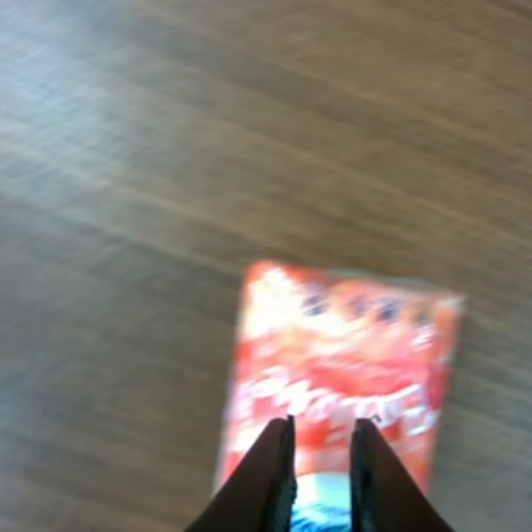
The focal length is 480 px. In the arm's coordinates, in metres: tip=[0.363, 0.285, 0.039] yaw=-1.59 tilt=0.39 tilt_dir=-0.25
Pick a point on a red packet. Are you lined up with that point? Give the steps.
Red packet: pixel (345, 333)
Going straight down, the gripper lands at: (312, 399)
Error right in the picture ≈ 0.008 m
Error up in the picture ≈ 0.017 m
Picture right, in the arm's axes = (cos(yaw), sin(yaw)) = (cos(-1.59), sin(-1.59)) = (-0.019, -1.000)
Picture up, in the arm's axes = (-sin(yaw), cos(yaw)) = (1.000, -0.019)
Move = error right · picture right + error up · picture up = 0.008 · (-0.019, -1.000) + 0.017 · (1.000, -0.019) = (0.017, -0.008) m
New position = tip + move = (0.363, 0.285) + (0.017, -0.008) = (0.380, 0.277) m
Length of the move = √(0.017² + (-0.008)²) = 0.019 m
Lined up (within 0.02 m)? 0.019 < 0.02, so yes
